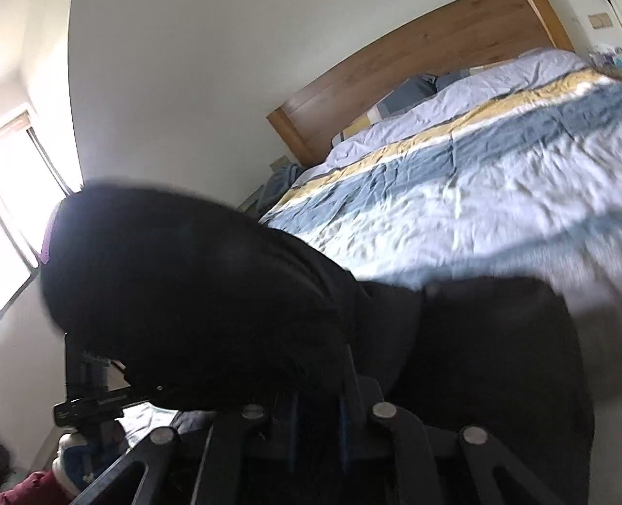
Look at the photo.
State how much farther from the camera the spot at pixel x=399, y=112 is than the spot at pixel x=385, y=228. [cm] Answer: about 70 centimetres
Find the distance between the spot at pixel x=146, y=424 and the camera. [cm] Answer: about 53 centimetres
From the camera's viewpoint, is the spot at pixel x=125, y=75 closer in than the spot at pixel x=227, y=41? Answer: yes
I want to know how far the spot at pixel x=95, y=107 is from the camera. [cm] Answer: about 128 centimetres
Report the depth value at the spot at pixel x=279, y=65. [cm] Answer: about 159 centimetres
